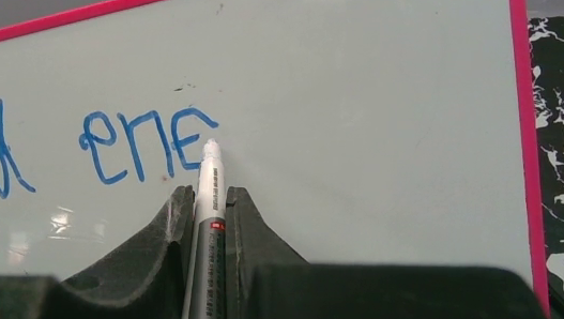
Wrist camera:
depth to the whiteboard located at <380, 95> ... 21 centimeters
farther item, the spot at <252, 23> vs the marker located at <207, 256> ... the spot at <252, 23>
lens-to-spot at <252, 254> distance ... 9 centimeters
